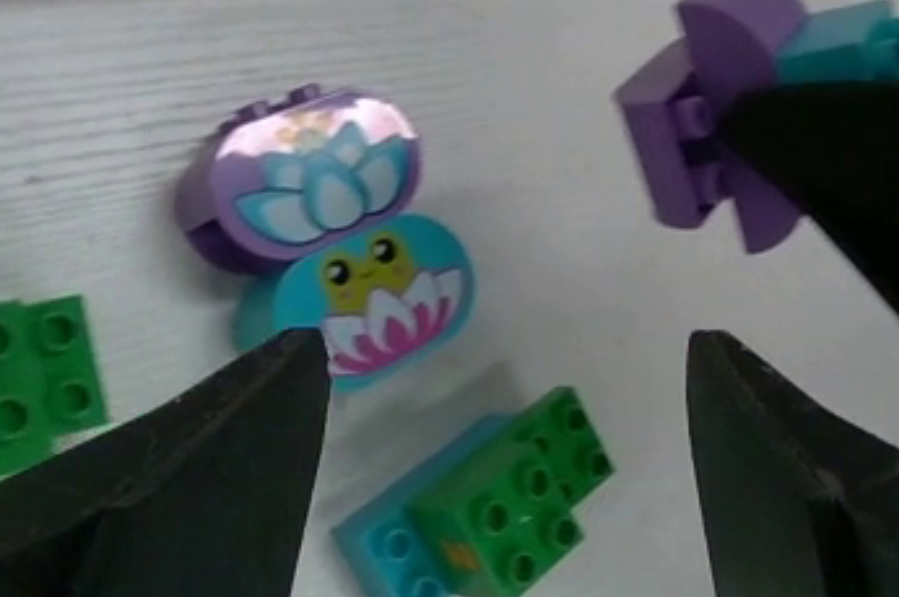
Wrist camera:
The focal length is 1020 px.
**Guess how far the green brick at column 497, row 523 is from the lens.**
Depth: 0.268 meters.

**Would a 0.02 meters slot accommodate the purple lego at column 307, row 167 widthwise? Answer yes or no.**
no

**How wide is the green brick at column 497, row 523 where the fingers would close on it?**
About 0.038 meters.

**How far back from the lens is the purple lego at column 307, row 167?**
Roughly 0.272 meters from the viewpoint.

